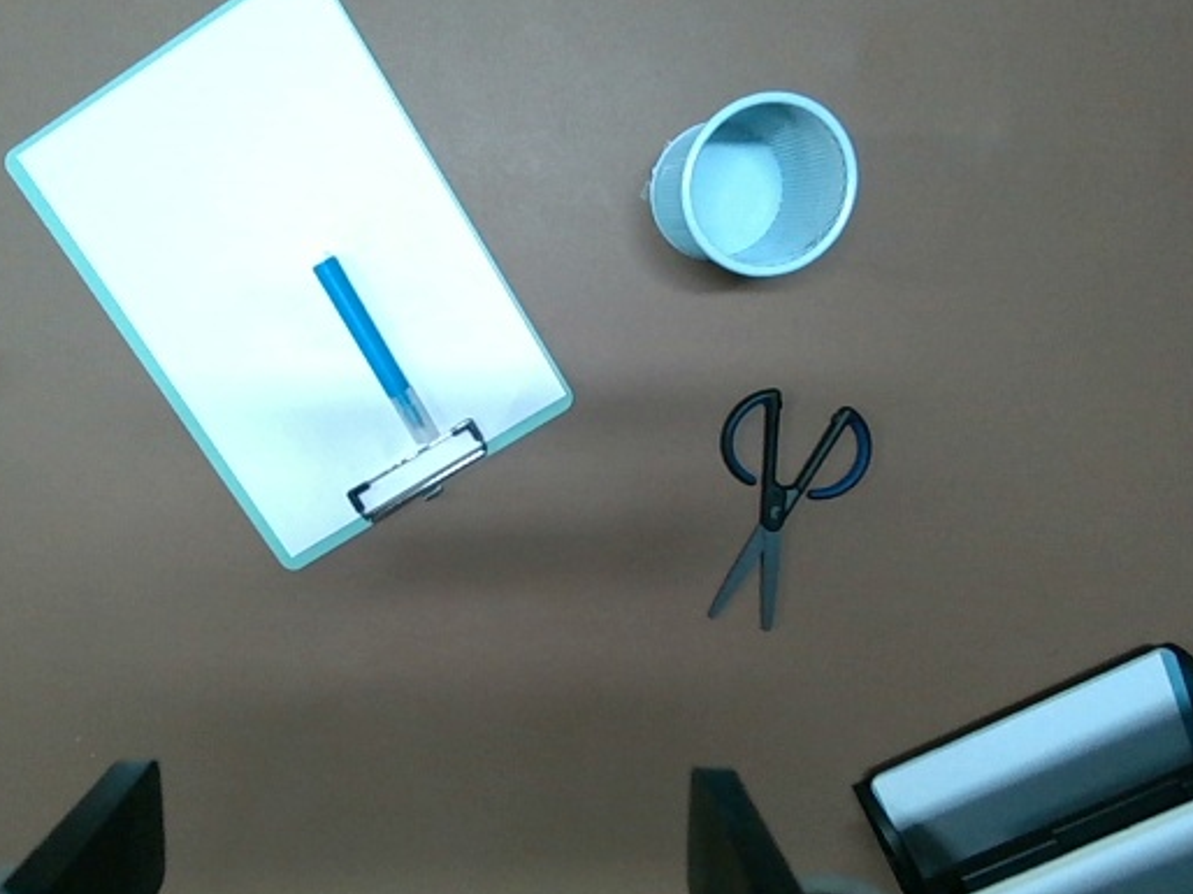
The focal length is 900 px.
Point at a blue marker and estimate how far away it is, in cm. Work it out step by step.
Pixel: (330, 272)
Edge pixels: (322, 260), (430, 442)
Apparent size = sqrt((430 - 322)**2 + (442 - 260)**2) = 212 px
Real size ~ 13.0 cm
Distance = focal length * real size / apparent size = 900 * 13.0 / 212 = 55.2 cm
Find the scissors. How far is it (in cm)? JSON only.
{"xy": [778, 495], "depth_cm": 58.9}
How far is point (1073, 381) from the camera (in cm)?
57.6
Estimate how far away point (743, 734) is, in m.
0.630
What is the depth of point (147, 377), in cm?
56.9
